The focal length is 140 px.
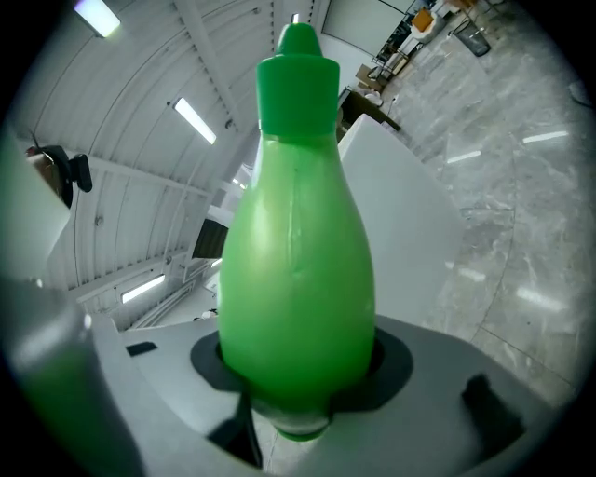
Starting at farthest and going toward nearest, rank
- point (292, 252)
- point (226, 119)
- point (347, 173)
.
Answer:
point (226, 119) > point (347, 173) > point (292, 252)

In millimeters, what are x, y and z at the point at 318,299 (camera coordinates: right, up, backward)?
(7, -24, -53)

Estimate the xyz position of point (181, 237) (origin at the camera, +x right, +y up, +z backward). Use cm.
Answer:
(-330.8, 2.1, -322.2)

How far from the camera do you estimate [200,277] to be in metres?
4.98

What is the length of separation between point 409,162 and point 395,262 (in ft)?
0.91

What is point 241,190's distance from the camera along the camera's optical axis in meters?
3.40

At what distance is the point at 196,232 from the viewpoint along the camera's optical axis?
3.44m

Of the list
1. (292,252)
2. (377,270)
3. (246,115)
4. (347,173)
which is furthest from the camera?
(246,115)

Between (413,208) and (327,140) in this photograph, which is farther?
(413,208)

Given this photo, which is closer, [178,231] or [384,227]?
[384,227]

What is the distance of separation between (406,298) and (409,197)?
30.6 centimetres

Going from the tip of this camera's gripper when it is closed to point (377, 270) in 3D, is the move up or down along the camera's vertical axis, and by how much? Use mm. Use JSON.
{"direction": "down", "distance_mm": 31}

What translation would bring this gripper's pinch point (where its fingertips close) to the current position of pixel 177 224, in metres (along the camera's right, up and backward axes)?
(-3.013, 0.392, -2.698)

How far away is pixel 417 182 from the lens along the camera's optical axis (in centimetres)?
31.0

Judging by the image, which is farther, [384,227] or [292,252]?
[384,227]

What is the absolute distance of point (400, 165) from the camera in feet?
0.98

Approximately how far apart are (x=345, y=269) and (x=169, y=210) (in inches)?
144.41

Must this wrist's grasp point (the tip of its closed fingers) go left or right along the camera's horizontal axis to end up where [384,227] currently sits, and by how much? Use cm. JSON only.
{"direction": "right", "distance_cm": 21.2}

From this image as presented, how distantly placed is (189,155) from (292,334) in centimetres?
349.8

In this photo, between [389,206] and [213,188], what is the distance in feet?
13.61

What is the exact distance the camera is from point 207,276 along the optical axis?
17.255ft

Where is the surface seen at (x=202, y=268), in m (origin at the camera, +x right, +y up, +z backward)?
(-3.711, -1.177, -4.656)

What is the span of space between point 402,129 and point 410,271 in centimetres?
176.1

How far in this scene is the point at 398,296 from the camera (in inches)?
14.00

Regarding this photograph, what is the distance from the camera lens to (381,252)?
12.70 inches

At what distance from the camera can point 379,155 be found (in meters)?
0.29

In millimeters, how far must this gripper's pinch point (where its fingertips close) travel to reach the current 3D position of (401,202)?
367
